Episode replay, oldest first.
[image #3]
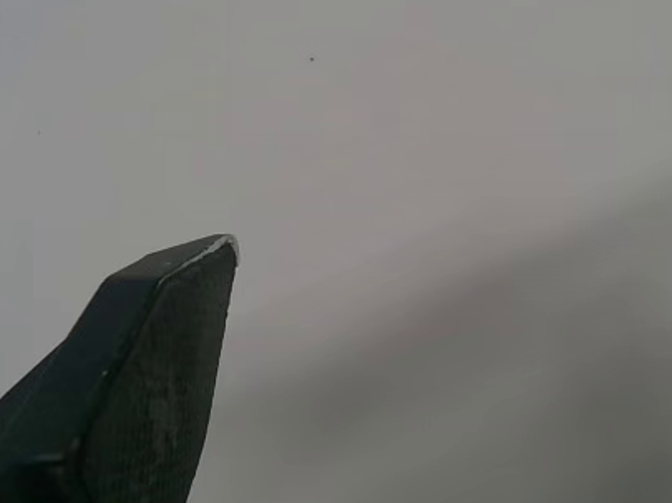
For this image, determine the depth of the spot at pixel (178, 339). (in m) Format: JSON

{"result_m": 0.080}

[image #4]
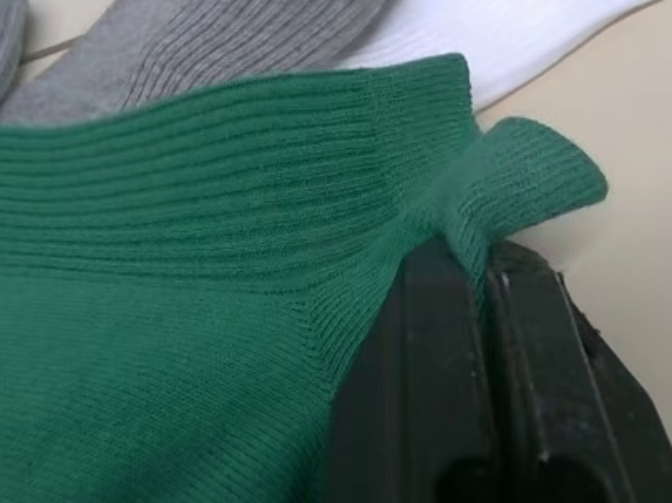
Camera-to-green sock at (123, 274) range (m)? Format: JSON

{"result_m": 0.118}

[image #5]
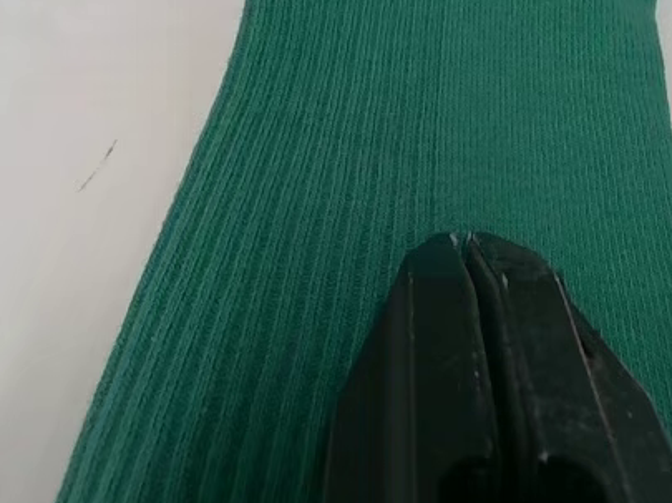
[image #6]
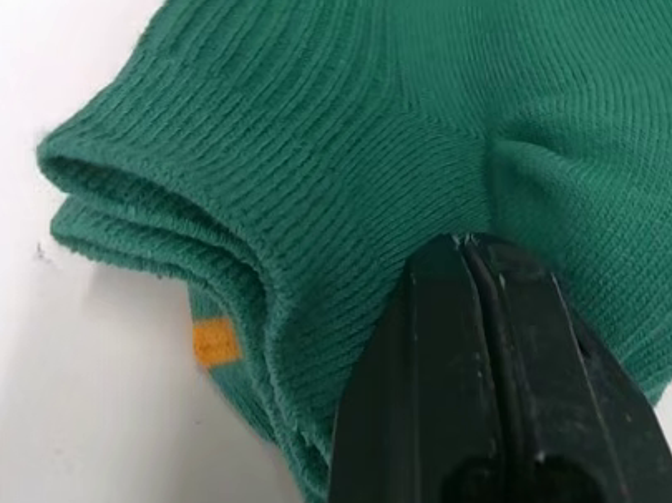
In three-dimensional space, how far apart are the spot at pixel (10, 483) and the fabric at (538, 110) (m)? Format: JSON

{"result_m": 0.096}

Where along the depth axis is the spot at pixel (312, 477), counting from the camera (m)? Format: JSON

{"result_m": 0.085}

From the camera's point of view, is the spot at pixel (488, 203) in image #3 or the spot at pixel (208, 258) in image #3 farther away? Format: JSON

{"result": "spot at pixel (488, 203) in image #3"}

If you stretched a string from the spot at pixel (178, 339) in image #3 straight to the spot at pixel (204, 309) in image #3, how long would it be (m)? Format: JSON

{"result_m": 0.011}

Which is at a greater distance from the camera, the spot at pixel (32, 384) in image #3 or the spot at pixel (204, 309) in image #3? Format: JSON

{"result": "spot at pixel (204, 309) in image #3"}

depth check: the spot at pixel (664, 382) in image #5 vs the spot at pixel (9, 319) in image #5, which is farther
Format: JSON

{"result": "spot at pixel (9, 319) in image #5"}

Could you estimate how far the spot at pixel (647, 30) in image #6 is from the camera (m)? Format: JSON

{"result_m": 0.098}

